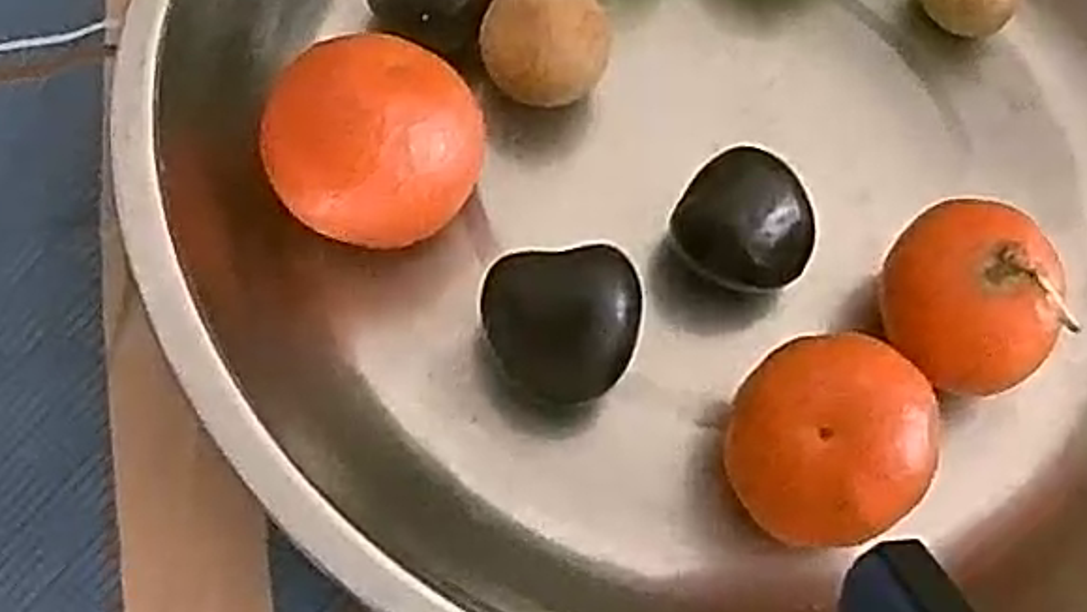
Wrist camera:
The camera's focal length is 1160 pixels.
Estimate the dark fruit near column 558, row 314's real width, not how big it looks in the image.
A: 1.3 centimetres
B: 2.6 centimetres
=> B
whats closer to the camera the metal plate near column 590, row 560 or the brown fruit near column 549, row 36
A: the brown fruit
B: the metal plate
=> B
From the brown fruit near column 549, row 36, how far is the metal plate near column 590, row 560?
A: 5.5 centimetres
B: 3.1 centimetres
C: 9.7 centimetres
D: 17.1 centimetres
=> C
